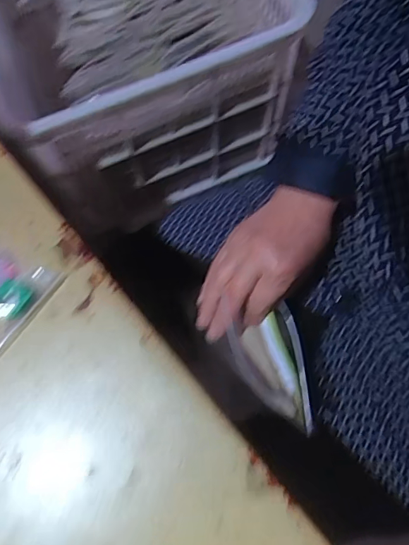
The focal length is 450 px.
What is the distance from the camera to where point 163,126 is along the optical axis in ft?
2.011

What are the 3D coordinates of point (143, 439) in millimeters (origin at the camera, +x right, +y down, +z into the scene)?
(-44, 116, 318)

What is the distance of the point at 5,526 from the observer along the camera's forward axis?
0.991 ft

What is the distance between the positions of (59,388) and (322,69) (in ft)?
1.151

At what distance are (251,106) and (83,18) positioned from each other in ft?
1.453

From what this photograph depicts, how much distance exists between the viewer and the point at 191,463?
31.4 centimetres

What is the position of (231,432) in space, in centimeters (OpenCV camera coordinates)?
(1.7, 10.9, 31.8)

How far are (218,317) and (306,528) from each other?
0.168 meters

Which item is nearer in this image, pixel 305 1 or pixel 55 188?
pixel 305 1

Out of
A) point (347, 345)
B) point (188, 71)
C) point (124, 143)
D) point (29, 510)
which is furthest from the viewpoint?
point (124, 143)

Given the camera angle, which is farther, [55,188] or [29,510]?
[55,188]

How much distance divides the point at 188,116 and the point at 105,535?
1.661 feet

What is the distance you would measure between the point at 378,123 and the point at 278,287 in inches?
5.89

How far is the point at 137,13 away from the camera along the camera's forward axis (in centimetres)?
79.3

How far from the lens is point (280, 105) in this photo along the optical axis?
709 mm

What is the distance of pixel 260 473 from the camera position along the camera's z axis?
0.309m

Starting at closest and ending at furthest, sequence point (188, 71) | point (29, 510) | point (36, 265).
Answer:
point (29, 510)
point (36, 265)
point (188, 71)

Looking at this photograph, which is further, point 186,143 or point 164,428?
point 186,143

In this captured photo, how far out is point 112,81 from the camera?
66.1 centimetres

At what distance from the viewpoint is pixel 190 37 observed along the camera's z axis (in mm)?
688

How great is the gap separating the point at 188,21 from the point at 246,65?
0.224m

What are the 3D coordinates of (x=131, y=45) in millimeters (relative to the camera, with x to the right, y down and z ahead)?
(-123, -380, 714)

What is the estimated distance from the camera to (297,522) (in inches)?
11.82
